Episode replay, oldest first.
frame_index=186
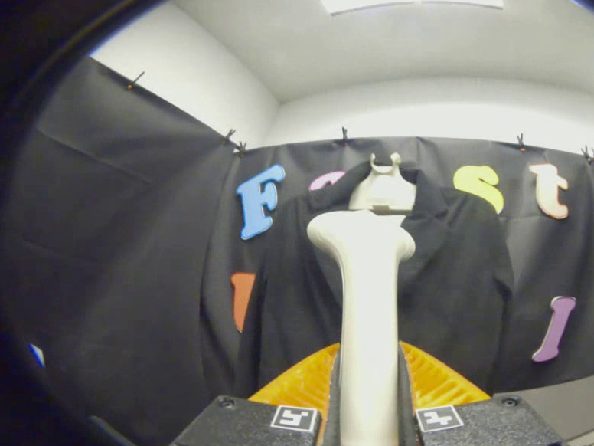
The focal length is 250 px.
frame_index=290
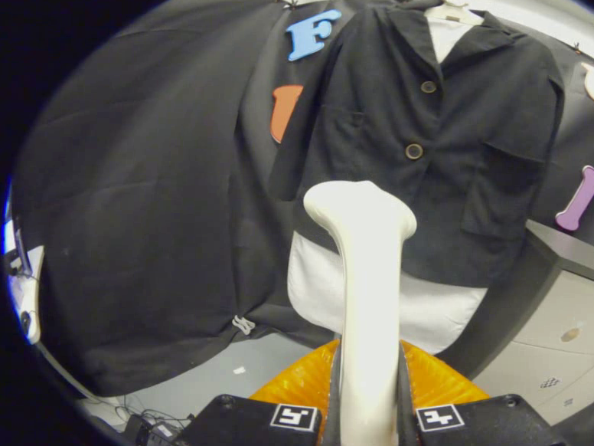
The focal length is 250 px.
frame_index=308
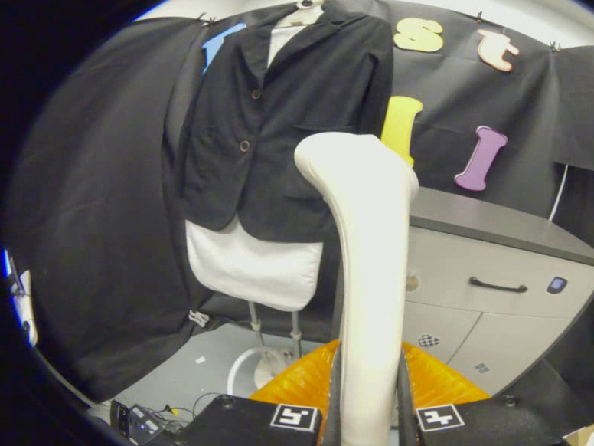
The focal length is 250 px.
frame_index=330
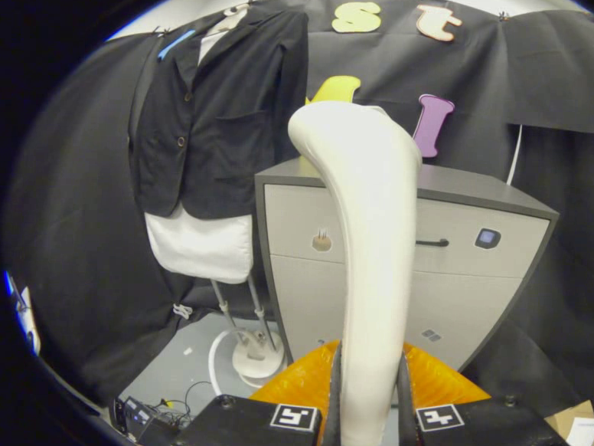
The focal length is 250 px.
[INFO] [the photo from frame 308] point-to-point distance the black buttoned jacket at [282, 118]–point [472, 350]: 680 mm
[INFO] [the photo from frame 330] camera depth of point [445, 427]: 40 mm
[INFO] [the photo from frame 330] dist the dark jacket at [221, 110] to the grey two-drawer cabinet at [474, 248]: 589 mm
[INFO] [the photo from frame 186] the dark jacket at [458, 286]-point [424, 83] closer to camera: The dark jacket at [458, 286]
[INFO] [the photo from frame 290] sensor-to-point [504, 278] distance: 285 mm
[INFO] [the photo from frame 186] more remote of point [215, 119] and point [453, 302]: Point [215, 119]
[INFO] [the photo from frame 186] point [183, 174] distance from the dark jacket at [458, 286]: 1134 mm
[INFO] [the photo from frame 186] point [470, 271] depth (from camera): 297 mm
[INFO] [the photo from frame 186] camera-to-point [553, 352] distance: 415 mm
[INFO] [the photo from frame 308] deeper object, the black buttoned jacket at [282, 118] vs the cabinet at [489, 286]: The black buttoned jacket
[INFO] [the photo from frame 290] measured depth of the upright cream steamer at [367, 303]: 120 mm
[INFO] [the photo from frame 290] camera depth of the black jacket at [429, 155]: 312 mm
